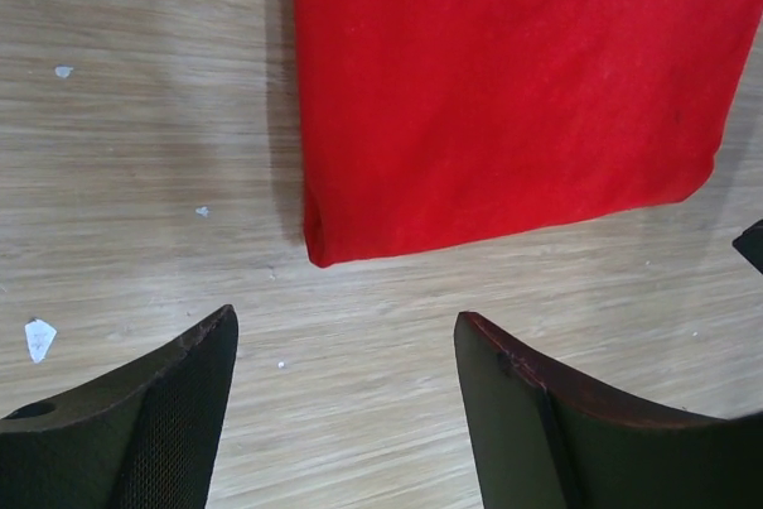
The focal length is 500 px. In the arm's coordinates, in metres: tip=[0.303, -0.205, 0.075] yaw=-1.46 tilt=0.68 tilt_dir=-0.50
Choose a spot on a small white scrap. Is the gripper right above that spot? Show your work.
Small white scrap: pixel (40, 332)
Going straight down, the gripper lands at: (287, 259)
Error right in the image: about -0.089 m
Error up in the image: about -0.014 m
Image right, in the arm's axes = (cos(yaw), sin(yaw)) = (cos(-1.46), sin(-1.46)) = (0.111, -0.994)
Image up, in the arm's axes = (-sin(yaw), cos(yaw)) = (0.994, 0.111)
Move = error right * image right + error up * image up = -0.089 * (0.111, -0.994) + (-0.014) * (0.994, 0.111) = (-0.024, 0.087) m
New position = tip + move = (0.303, -0.205) + (-0.024, 0.087) = (0.279, -0.118) m
Length of the move = sqrt((-0.024)^2 + 0.087^2) = 0.090 m
Lined up (within 0.02 m)? 0.090 >= 0.02, so no
